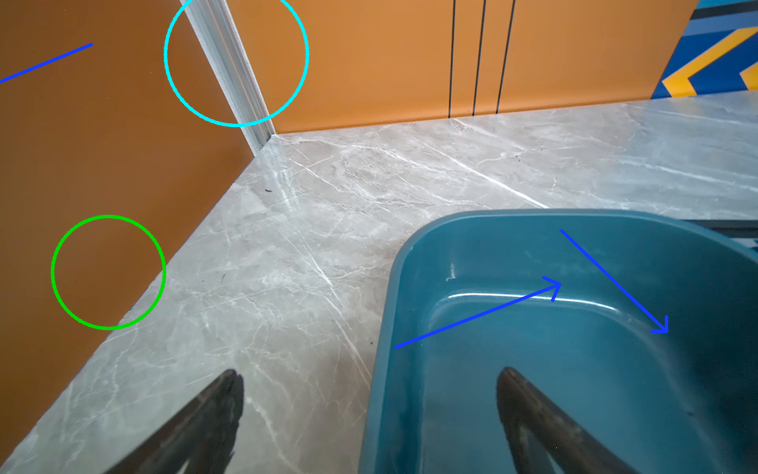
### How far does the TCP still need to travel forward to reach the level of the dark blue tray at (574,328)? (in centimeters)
5.9

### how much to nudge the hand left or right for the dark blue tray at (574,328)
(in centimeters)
right: 12.8

